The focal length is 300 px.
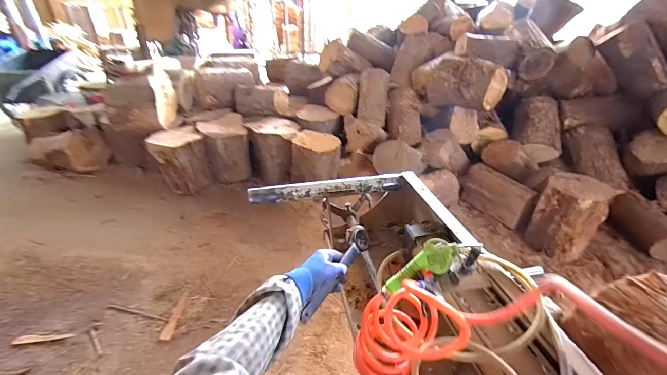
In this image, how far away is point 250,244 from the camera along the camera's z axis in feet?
7.418

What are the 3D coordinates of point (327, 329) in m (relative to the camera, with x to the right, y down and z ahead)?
(-0.035, 0.774, 1.656)

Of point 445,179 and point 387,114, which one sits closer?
point 445,179

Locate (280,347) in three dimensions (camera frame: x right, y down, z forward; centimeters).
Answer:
(-8.3, 25.0, 47.7)

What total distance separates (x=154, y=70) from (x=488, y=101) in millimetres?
2605

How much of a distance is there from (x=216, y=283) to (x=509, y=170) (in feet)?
7.792

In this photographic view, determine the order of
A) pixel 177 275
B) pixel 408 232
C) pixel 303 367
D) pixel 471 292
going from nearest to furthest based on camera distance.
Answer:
pixel 471 292, pixel 408 232, pixel 303 367, pixel 177 275

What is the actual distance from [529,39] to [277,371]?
2.785 m

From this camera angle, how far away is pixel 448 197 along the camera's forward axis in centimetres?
255.5

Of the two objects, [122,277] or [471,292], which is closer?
[471,292]

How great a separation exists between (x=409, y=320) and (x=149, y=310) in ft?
5.766

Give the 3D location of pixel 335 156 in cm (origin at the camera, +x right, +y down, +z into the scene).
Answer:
(1.5, -25.4, 252.9)

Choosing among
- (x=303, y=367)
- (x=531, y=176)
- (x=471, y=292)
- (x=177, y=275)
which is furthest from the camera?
(x=531, y=176)

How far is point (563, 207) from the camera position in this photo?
1.995 metres

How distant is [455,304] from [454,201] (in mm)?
2157

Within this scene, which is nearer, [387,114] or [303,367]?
[303,367]

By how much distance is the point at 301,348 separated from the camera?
155.2 centimetres

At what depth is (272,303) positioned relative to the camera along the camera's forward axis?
0.476m

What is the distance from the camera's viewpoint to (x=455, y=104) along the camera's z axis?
256.1cm

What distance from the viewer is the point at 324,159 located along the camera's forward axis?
2.474 metres

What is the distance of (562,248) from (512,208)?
0.408 meters

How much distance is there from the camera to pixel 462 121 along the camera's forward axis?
2614mm

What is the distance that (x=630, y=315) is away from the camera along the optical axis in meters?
0.435
